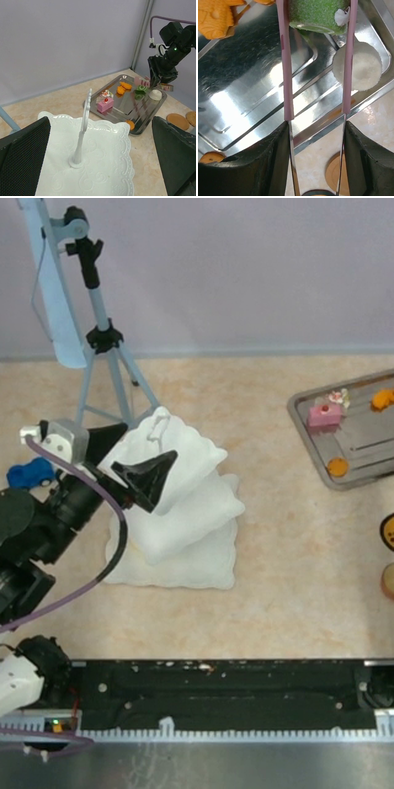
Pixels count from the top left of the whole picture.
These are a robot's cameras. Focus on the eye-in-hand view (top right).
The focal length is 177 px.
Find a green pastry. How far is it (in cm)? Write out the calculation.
Position in the image: (317, 15)
Edge pixels: (289, 17), (348, 17)
Size in pixels = 348 - 289 = 59 px
Real size ≈ 5.0 cm
Depth = focal length * real size / size in pixels = 177 * 5.0 / 59 = 15.0 cm
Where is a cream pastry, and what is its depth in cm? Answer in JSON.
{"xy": [358, 68], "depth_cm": 18.5}
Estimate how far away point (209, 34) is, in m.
0.181
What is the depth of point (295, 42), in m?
0.202
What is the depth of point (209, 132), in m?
0.242
